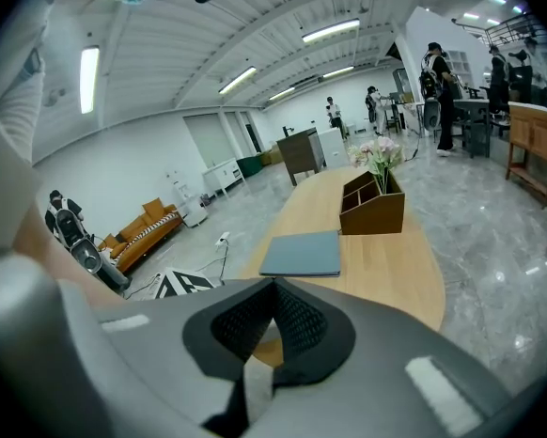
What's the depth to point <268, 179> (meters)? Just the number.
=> 3.15
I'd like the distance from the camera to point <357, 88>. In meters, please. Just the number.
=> 3.14
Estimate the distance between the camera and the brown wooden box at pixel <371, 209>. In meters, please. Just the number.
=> 0.30
